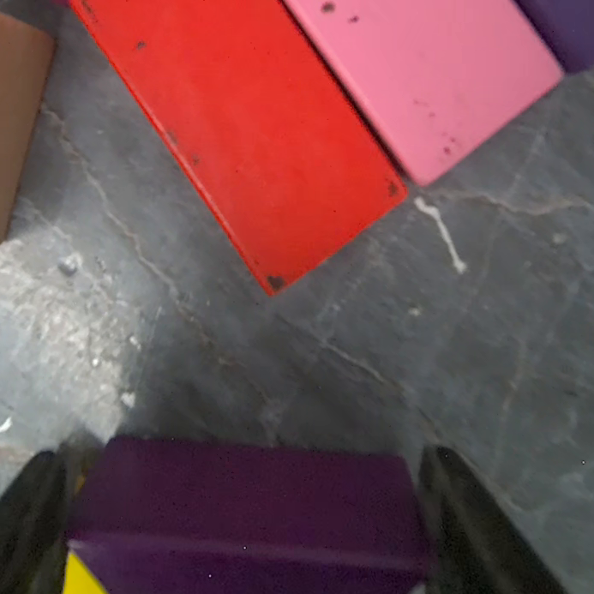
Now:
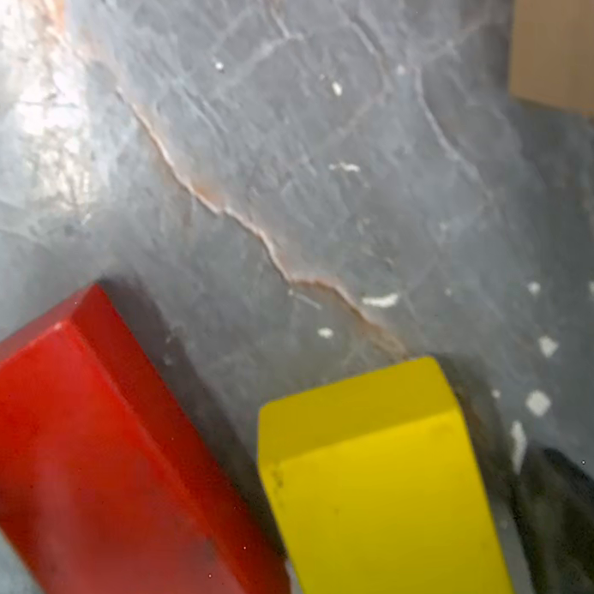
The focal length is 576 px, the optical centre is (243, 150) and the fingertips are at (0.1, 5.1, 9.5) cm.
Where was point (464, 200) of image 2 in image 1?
[16, 327]
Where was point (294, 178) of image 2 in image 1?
out of view
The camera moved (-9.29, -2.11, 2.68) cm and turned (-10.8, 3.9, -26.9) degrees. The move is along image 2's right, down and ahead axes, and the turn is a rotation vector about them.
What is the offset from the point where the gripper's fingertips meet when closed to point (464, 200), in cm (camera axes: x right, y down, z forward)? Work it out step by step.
Match in image 1: (16, 327)
Lens distortion: small
Corrected for the turn = (16, 327) rotated by (10.8, -3.9, 26.9) degrees = (-56, 91)
Parallax in x = -56 - 464 = -520 px
Pixels from centre = -56 - 243 = -299 px
Depth = (focal length * move right - pixels from centre * move ahead) / parallax = (576 * (-9.29) - (-299) * 2.68) / (-520) = (-5351.04 - (-801.32)) / (-520) = -4549.72 / (-520) = 8.7 cm
Right of the camera = (x - centre x) * depth / focal length = (464 - 243) * 8.7 / 576 = 3.3 cm
Down from the camera = (y - centre y) * depth / focal length = (200 - 150) * 8.7 / 576 = 0.8 cm
From the fingertips = (right, down, depth) - fingertips = (3.3, 0.8, 8.7) - (0.1, 5.1, 9.5) = (3.2, -4.3, -0.8) cm
Would the fingertips close on that exact spot? no
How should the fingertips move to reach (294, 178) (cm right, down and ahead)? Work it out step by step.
Match in image 1: out of view, so can't triangulate
Depth by eye ≈ 9.0 cm
Right of the camera = (x - centre x) * depth / focal length = (294 - 243) * 9.0 / 576 = 0.8 cm
Down from the camera = (y - centre y) * depth / focal length = (178 - 150) * 9.0 / 576 = 0.4 cm
From the fingertips = (right, down, depth) - fingertips = (0.8, 0.4, 9.0) - (0.1, 5.1, 9.5) = (0.7, -4.7, -0.5) cm
Would the fingertips close on that exact spot? no
